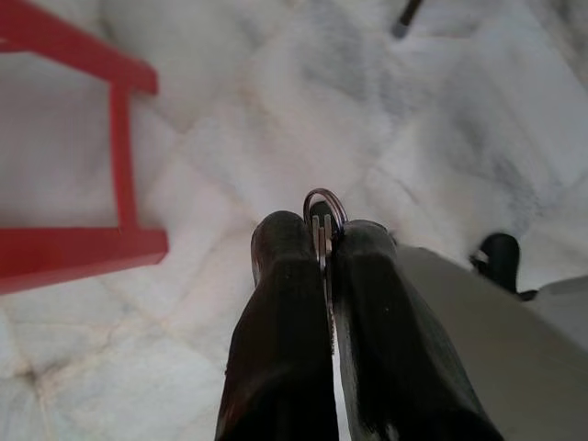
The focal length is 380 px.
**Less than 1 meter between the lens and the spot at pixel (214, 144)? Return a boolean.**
true

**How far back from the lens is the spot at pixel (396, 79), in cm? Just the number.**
61.7

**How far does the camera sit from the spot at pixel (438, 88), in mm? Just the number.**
619

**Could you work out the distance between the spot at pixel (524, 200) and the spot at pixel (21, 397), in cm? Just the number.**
95.1

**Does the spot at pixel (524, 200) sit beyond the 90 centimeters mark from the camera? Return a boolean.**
false

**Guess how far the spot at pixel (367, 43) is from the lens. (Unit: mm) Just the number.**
611

